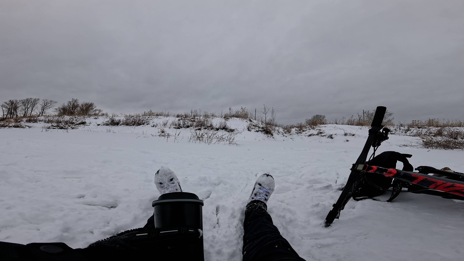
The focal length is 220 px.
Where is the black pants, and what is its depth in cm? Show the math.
Location: (264, 237)
Edges: (246, 207), (279, 260)
Apparent span = √((279 − 246)² + (260 − 207)²) = 62 px
True span ≈ 21.5 cm
Distance from the camera = focal length × true span ÷ apparent span = 220 × 21.5 ÷ 62 = 76.3 cm
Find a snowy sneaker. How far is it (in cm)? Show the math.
Location: (262, 188)
Edges: (249, 202), (270, 175)
Apparent span = √((270 − 249)² + (202 − 175)²) = 34 px
True span ≈ 17.8 cm
Distance from the camera = focal length × true span ÷ apparent span = 220 × 17.8 ÷ 34 = 115.2 cm
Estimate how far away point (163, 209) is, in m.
0.693
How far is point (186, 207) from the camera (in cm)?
70.3
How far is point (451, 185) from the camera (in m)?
0.843
